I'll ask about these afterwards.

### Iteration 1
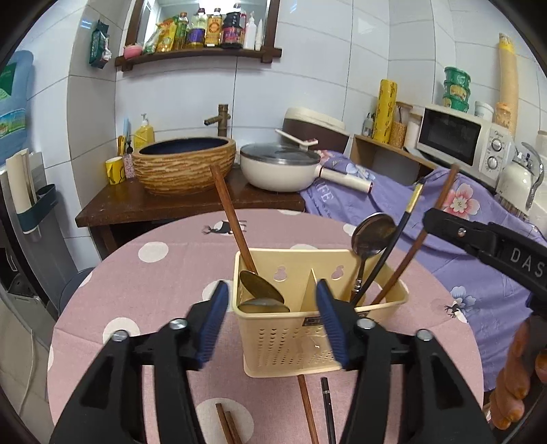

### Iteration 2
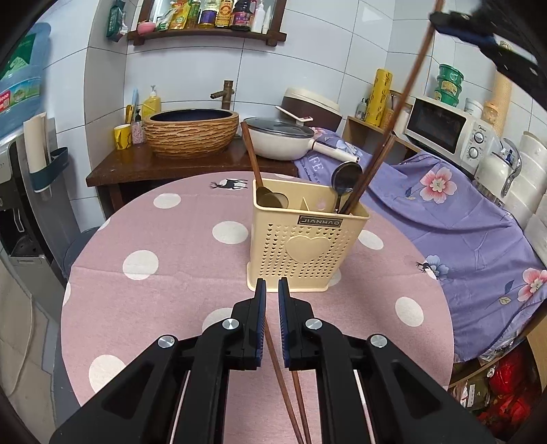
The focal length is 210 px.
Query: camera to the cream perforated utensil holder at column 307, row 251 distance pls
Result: I'd estimate 10.3 in.
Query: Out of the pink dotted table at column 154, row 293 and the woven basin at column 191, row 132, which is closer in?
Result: Pretty sure it's the pink dotted table.
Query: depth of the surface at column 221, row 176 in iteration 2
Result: Estimated at 23.4 in.
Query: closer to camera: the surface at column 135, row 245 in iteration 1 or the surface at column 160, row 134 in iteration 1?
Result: The surface at column 135, row 245 in iteration 1 sits closer.
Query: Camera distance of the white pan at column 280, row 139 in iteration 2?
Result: Around 26.3 in.
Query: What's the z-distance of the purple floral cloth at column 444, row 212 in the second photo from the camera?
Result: It's about 22.2 in away.
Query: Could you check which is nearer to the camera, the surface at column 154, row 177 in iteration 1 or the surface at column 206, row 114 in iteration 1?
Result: Looks like the surface at column 154, row 177 in iteration 1.
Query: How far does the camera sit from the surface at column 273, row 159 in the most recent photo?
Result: That's 29.9 in.
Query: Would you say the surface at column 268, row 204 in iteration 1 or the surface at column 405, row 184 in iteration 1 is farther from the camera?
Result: My answer is the surface at column 405, row 184 in iteration 1.
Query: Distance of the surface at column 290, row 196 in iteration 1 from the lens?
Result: It's 26.8 in away.
